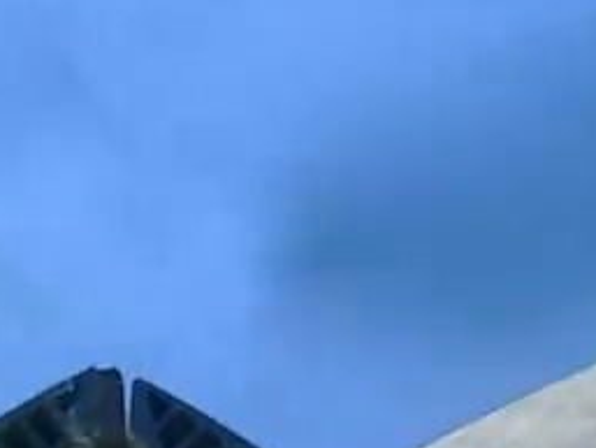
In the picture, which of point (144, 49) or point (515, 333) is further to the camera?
point (515, 333)

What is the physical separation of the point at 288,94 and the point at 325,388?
60 mm

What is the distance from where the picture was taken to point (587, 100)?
0.561ft

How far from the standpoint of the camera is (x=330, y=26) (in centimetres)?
16.3

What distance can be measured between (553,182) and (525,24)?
0.028 meters

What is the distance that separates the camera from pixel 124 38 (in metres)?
0.163

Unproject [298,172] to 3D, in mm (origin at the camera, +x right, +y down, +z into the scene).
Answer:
(0, -9, 175)

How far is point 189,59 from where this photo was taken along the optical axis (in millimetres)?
165

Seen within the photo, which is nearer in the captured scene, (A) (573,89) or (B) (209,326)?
(A) (573,89)

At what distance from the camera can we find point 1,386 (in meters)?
0.196

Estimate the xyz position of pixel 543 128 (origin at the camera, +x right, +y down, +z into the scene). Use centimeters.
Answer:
(3.9, -1.5, 17.3)

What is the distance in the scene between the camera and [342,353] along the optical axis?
0.637 ft

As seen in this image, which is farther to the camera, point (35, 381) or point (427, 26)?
point (35, 381)

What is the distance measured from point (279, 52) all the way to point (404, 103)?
22mm

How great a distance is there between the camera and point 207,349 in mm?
193

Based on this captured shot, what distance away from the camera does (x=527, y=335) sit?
19.3cm

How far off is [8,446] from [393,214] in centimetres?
8.6
